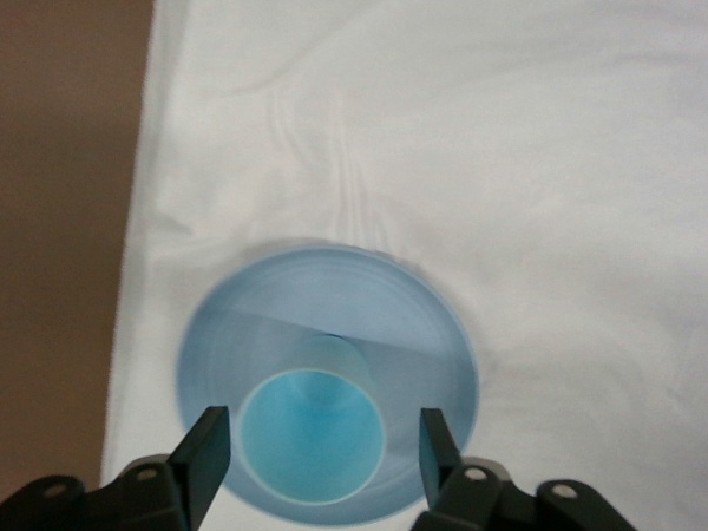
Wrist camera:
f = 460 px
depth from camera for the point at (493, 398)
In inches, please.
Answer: 12 inches
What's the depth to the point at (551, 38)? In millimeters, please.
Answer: 266 millimeters
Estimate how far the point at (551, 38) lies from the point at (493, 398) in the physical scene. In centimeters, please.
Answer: 23 centimeters
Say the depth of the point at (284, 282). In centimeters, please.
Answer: 29 centimeters
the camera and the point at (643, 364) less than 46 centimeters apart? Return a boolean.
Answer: True
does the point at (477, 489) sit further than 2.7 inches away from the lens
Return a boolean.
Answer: True
